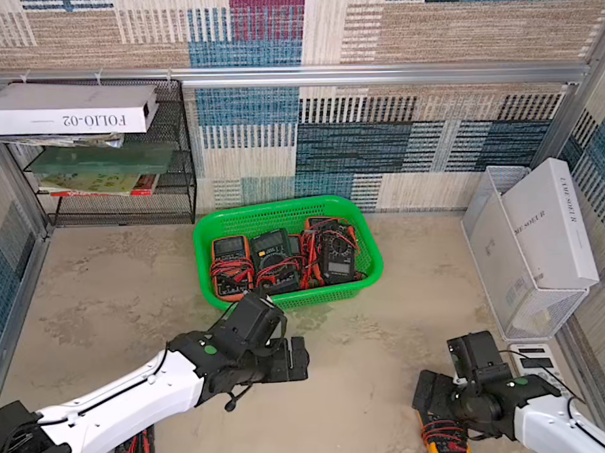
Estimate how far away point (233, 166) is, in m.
1.163
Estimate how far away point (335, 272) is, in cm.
98.4
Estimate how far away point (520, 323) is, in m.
0.981
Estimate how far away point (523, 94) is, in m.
1.023
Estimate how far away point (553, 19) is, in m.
0.899
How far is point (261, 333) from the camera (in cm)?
66.2
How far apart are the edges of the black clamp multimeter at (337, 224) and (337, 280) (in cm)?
11.5
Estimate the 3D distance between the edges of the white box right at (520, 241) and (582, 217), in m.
0.113
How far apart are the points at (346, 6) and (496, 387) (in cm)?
67.5
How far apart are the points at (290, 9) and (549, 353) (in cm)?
81.8
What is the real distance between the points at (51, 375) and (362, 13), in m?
0.901
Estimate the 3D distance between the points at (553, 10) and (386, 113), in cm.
33.5
